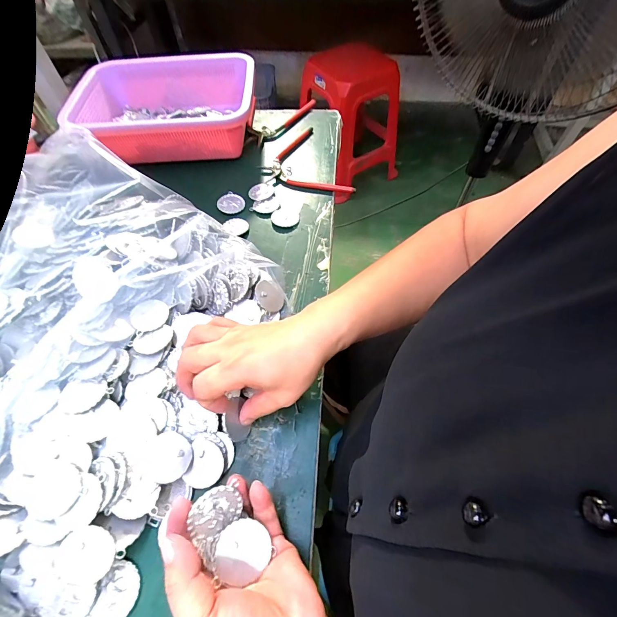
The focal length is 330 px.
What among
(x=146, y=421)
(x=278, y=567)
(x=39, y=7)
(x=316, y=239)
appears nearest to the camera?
(x=278, y=567)

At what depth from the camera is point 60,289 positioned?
32.7cm

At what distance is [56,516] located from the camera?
0.241 m

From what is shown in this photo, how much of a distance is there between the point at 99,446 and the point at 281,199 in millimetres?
360

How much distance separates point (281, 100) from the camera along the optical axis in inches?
75.05

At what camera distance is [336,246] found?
1.367 m

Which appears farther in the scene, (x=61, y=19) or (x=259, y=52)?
(x=259, y=52)

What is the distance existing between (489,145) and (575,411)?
74.4cm

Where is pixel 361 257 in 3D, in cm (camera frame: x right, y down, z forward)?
(22.0, -21.3, 136.4)

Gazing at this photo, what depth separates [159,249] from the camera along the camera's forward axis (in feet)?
1.145

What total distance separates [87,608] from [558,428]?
1.067ft

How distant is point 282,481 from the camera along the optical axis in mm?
281

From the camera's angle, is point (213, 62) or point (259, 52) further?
point (259, 52)

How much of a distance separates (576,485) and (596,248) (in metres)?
0.106

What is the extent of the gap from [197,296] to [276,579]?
0.799 ft

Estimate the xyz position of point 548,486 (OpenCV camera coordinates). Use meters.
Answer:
(0.088, 0.065, 0.119)

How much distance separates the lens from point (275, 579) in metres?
0.211

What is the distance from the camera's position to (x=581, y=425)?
4.90 inches

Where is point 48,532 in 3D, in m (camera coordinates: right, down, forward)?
(-0.190, 0.164, 0.238)

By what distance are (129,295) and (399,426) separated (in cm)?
28.8

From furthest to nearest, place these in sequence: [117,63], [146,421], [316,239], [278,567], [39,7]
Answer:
[39,7], [117,63], [316,239], [146,421], [278,567]

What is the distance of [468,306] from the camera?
0.203 m

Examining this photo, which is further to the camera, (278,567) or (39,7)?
(39,7)
